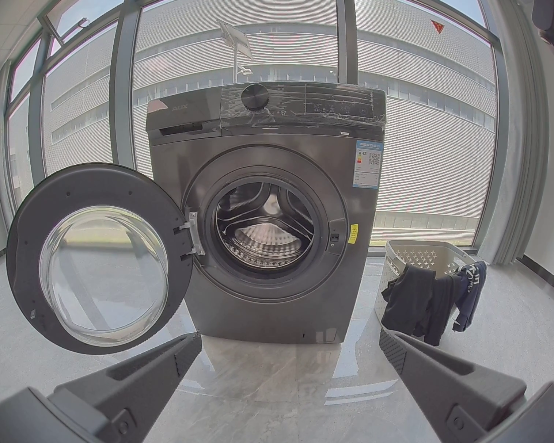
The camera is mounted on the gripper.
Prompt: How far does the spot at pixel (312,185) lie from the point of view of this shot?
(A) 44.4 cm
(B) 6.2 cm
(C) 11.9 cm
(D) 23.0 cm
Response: (A)

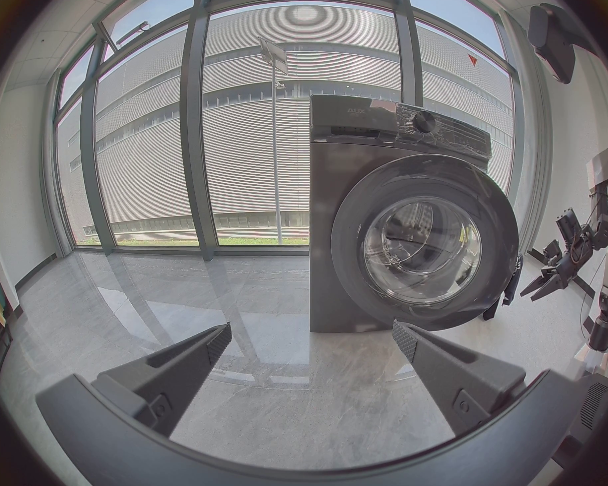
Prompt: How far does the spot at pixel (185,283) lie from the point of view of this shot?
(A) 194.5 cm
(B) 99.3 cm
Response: (B)

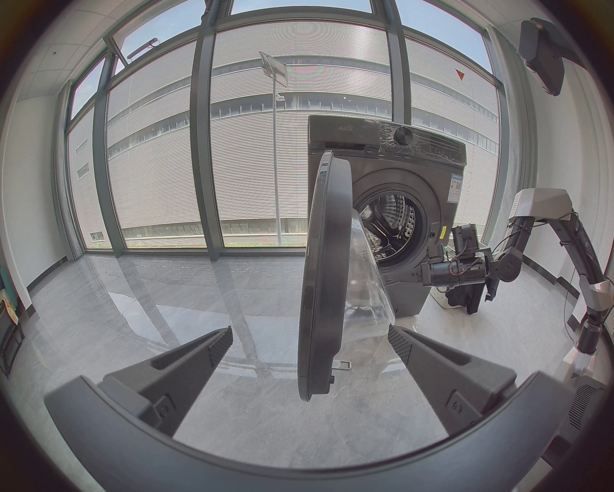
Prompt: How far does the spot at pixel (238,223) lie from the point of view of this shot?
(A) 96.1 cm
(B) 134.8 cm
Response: (B)

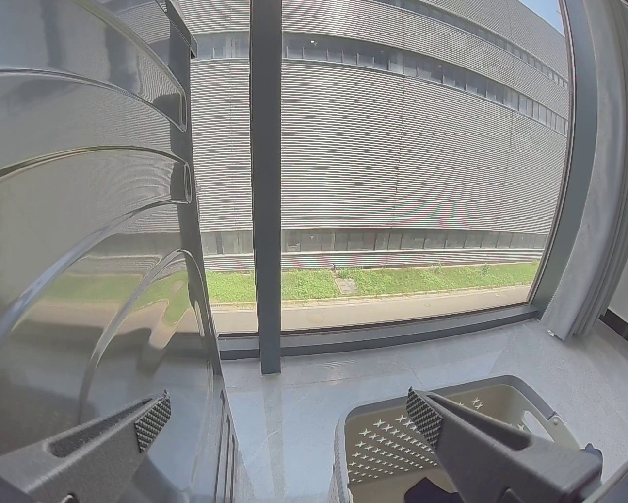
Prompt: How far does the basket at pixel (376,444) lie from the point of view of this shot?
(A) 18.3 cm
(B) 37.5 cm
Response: (B)

